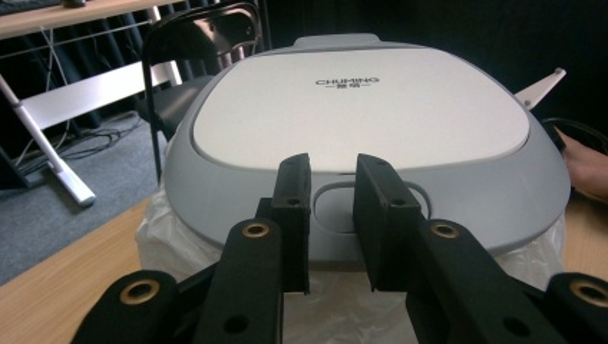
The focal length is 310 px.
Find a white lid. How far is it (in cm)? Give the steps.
Pixel: (425, 115)
Edge pixels: (197, 118), (518, 104)
Apparent size = √((518 − 197)² + (118 − 104)²) = 321 px
Actual size ≈ 16.8 cm
Depth = focal length × actual size / apparent size = 310 × 16.8 / 321 = 16.2 cm
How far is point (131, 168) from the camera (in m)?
1.621
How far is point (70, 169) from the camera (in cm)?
159.2
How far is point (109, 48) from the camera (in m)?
1.719
